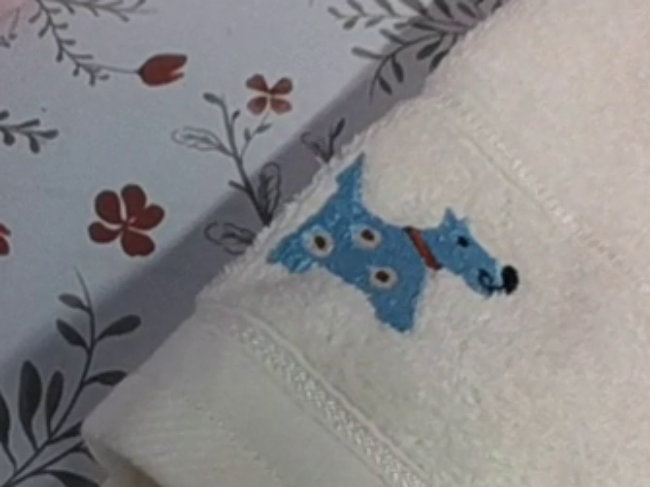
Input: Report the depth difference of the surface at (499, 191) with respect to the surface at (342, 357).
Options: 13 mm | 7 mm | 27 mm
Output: 27 mm
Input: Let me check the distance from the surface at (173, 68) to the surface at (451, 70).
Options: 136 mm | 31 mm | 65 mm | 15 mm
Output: 65 mm
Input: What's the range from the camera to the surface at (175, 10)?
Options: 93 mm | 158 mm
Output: 158 mm
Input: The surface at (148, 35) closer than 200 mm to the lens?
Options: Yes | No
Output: Yes
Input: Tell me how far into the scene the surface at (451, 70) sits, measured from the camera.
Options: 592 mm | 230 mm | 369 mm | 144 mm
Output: 144 mm
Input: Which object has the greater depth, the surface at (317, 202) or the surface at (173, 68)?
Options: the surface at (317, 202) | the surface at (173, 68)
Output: the surface at (173, 68)
